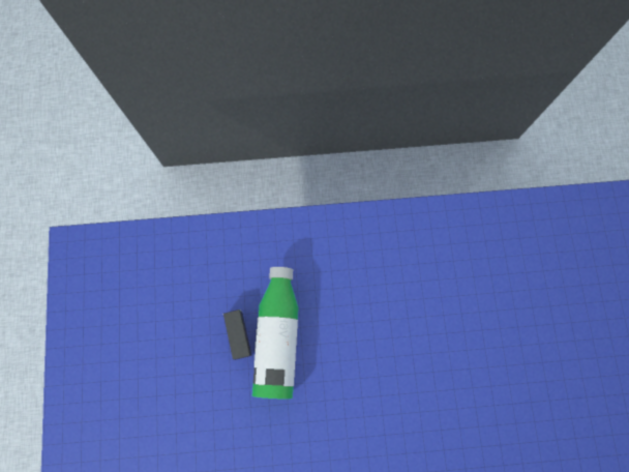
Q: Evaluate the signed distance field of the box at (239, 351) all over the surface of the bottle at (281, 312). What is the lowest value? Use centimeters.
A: 0.7
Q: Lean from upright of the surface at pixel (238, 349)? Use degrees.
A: 90
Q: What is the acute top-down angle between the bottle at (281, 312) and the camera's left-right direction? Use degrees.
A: 87
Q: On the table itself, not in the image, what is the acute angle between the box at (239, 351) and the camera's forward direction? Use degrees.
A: 16
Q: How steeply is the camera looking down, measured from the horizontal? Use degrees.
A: 76
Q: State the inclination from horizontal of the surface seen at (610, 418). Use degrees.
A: 0
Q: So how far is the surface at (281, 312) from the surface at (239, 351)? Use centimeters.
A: 7.4
